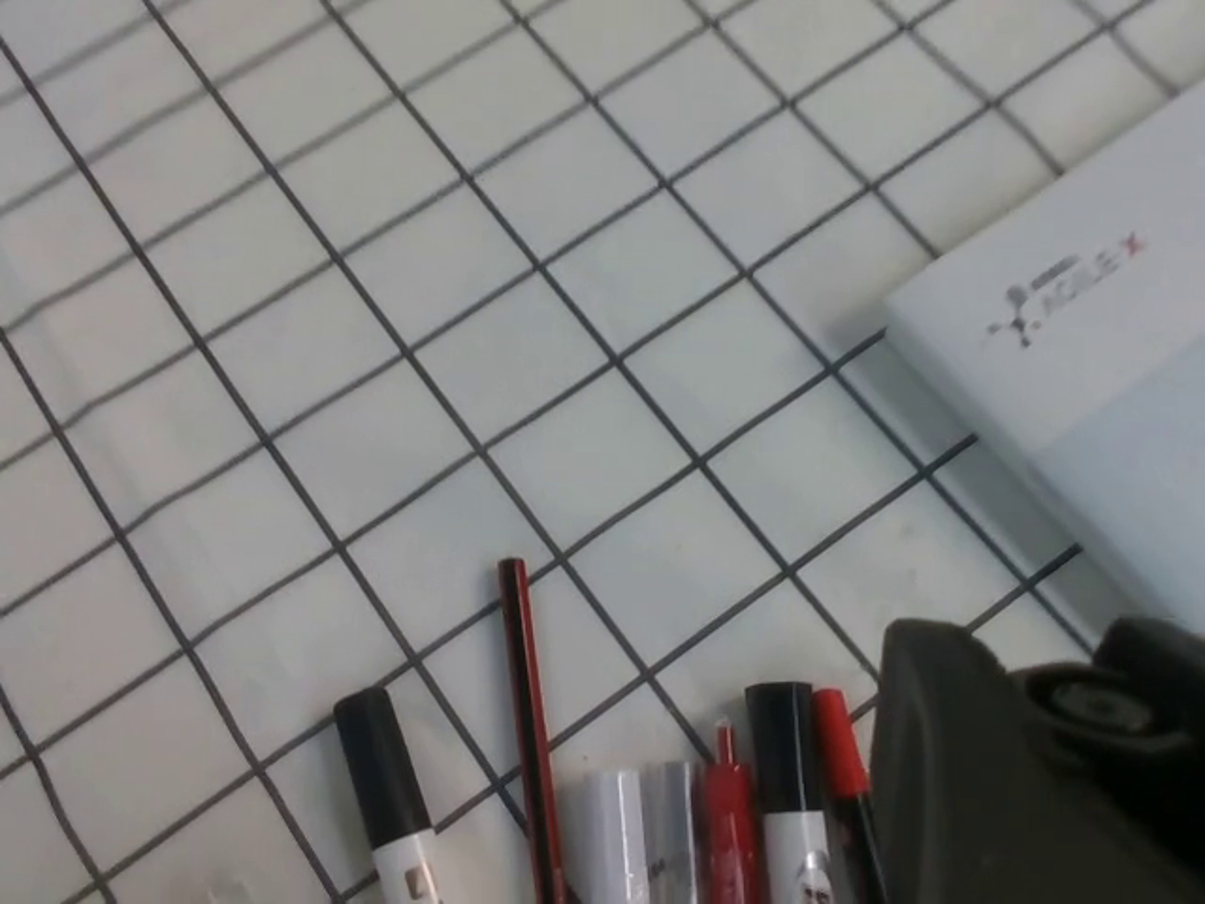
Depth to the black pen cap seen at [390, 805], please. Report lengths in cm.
That's 27.7 cm.

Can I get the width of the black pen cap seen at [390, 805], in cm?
My estimate is 1.5 cm.

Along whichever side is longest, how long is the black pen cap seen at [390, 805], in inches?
That's around 1.4 in.

